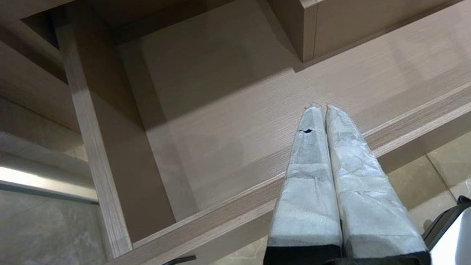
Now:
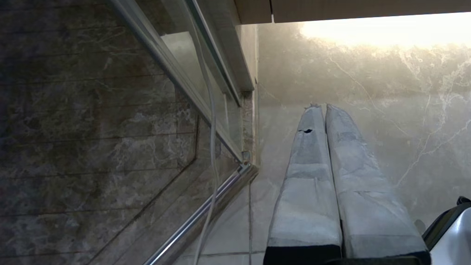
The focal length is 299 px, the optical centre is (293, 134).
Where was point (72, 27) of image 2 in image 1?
out of view
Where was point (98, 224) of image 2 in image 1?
out of view
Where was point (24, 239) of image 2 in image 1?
out of view
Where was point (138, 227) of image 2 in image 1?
out of view
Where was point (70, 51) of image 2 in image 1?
out of view
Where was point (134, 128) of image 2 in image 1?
out of view
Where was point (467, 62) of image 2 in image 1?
hidden
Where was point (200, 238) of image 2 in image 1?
out of view
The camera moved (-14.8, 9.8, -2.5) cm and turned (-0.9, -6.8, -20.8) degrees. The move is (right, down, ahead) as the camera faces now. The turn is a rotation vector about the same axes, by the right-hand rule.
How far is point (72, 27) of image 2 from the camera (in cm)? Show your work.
Same point in image 1: out of view, so can't triangulate
Depth by eye ~ 76.7 cm
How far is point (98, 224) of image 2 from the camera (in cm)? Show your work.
Same point in image 1: out of view, so can't triangulate
Depth by eye ~ 58.9 cm
